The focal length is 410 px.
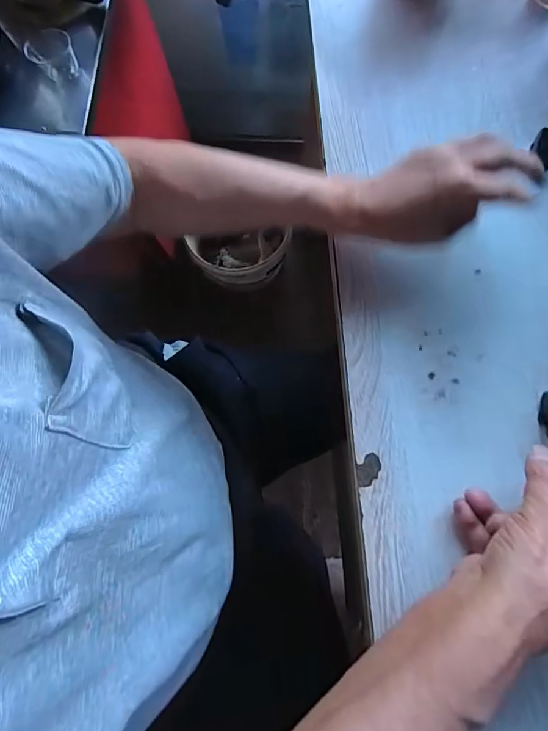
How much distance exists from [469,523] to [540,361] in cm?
15.5

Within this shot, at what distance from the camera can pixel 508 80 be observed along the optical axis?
0.397 meters

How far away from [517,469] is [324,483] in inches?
28.75

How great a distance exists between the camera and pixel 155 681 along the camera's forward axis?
324 mm

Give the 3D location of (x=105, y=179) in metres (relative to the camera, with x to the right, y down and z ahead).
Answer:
(-0.132, -0.151, 0.292)

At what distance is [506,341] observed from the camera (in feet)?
1.231

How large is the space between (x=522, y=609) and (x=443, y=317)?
20.7cm

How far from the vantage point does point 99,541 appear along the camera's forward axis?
11.12 inches

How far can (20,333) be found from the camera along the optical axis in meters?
0.265

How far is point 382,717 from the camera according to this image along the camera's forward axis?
27.3 cm

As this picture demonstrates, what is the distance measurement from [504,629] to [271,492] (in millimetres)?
850

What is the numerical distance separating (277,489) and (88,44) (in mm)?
993

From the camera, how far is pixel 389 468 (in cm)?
36.9

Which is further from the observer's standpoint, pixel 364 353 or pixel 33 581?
pixel 364 353

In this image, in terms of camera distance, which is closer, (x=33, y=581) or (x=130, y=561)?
(x=33, y=581)

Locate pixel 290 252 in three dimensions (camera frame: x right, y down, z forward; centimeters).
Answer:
(6.4, -42.9, 136.4)

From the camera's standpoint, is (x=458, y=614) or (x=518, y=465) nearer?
(x=458, y=614)

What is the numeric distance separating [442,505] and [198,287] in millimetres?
1142

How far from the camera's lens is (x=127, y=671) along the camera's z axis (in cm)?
30.3

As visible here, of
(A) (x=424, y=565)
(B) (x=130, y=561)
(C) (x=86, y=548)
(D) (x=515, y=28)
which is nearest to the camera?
(C) (x=86, y=548)

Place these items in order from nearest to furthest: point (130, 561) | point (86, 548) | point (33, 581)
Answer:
point (33, 581), point (86, 548), point (130, 561)

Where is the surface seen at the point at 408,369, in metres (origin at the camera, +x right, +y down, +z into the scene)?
(0.123, -0.008, 0.376)

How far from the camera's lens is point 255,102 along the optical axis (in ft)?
4.295
